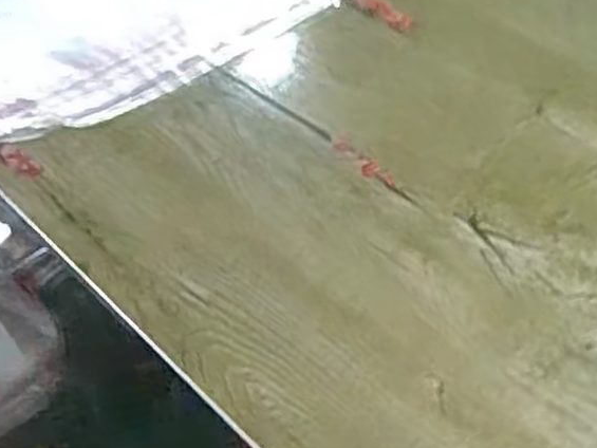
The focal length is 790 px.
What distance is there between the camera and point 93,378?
1.04m

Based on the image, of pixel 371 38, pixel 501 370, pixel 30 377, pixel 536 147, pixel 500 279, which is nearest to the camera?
pixel 501 370

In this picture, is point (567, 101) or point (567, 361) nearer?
point (567, 361)

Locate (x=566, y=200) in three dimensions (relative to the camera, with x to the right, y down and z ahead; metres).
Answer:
(0.197, -0.017, 0.577)

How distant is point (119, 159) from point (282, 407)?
254 millimetres

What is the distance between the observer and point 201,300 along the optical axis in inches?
21.69

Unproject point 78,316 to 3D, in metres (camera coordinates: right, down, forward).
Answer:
(-0.297, 0.125, 1.076)

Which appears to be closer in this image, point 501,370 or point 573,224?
point 501,370

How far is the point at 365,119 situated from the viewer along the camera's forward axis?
25.60 inches

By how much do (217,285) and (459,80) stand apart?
0.26 metres

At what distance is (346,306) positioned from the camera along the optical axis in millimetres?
541

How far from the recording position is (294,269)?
1.846 feet

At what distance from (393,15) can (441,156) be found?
180 mm

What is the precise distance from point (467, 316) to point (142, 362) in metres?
0.62

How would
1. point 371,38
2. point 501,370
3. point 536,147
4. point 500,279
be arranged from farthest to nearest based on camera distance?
point 371,38 → point 536,147 → point 500,279 → point 501,370

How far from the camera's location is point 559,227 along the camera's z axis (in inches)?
22.26

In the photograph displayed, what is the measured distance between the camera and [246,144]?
645 mm

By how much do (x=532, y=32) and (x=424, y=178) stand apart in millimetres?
171

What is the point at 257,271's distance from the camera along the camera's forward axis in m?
0.56

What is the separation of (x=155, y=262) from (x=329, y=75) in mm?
236

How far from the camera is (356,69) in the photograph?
0.69 metres

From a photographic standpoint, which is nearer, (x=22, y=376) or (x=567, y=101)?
(x=567, y=101)

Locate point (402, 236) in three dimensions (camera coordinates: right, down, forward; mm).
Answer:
(76, 9, 577)
